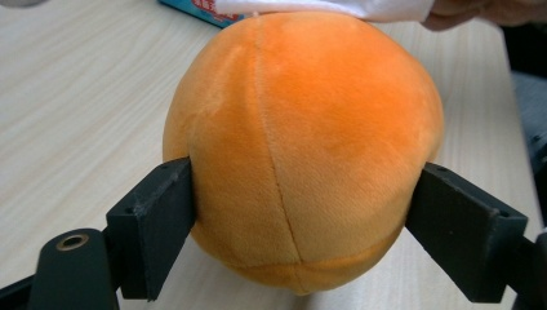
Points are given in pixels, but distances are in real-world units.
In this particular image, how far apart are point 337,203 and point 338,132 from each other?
0.060 feet

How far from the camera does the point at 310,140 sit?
0.071 meters

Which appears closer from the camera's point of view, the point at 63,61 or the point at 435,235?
the point at 435,235

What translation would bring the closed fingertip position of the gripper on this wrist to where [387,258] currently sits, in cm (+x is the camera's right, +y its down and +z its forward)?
(5.8, 5.4, 5.1)

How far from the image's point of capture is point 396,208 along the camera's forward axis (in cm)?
8.1

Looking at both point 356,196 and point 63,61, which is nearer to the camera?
point 356,196

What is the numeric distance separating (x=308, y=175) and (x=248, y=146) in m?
0.017

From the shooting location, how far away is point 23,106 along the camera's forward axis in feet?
0.696

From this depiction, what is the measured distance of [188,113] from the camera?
8.4cm

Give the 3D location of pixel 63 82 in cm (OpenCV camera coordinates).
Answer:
(-17.5, -6.1, 23.2)

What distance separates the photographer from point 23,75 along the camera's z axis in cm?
23.2

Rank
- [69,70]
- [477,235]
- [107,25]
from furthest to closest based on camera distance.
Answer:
1. [107,25]
2. [69,70]
3. [477,235]

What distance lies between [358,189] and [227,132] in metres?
0.037

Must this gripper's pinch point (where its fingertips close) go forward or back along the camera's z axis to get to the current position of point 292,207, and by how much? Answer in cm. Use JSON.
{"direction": "back", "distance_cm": 4.1}

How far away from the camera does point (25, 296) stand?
0.188 feet

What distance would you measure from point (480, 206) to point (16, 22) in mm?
396

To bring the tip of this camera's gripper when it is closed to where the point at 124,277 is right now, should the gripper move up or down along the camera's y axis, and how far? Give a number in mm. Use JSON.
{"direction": "down", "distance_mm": 21}

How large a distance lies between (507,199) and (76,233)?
25.2 centimetres

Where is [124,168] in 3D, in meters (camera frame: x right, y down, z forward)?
(-0.100, 0.009, 0.187)

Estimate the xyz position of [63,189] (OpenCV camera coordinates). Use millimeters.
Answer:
(-131, 21, 174)

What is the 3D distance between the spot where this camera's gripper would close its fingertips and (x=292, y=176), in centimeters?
4.3

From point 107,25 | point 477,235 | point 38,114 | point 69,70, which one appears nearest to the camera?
point 477,235

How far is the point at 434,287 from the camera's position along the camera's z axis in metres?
0.157

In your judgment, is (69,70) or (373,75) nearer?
(373,75)

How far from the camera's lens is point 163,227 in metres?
0.071

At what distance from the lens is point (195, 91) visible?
0.084 meters

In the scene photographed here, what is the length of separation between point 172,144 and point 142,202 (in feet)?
0.099
